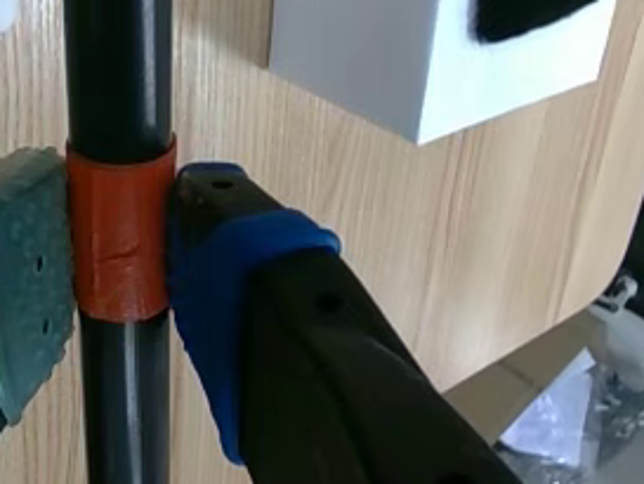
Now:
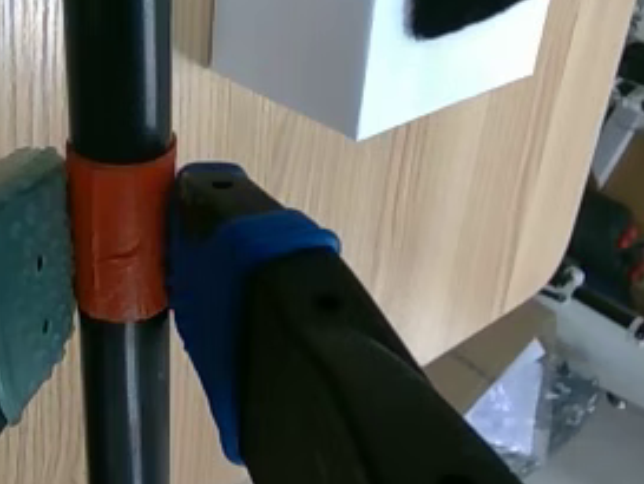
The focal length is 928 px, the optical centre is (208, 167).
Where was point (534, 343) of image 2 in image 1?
[584, 353]
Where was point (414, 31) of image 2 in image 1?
[477, 35]
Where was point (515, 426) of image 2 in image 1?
[562, 437]
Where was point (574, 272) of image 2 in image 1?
[627, 282]
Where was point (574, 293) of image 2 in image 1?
[626, 304]
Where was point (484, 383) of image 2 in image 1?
[532, 393]
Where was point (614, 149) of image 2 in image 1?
out of view
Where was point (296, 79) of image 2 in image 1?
[355, 81]
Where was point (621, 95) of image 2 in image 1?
out of view
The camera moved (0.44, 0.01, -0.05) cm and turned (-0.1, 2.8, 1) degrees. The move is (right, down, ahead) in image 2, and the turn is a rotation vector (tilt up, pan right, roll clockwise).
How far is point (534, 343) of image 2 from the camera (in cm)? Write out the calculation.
In image 1: (584, 353)
Lens distortion: small
Corrected for the turn = (584, 353) rotated by (0.1, -2.8, -1) degrees = (535, 342)
Disparity in x = 535 - 534 = 1 px, too small to triangulate
Estimated depth ≈ 195.0 cm
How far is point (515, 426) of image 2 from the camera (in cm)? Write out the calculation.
In image 1: (562, 437)
Lens distortion: small
Corrected for the turn = (562, 437) rotated by (0.1, -2.8, -1) degrees = (515, 425)
Disparity in y = 425 - 426 = -1 px, too small to triangulate
Estimated depth ≈ 203.6 cm
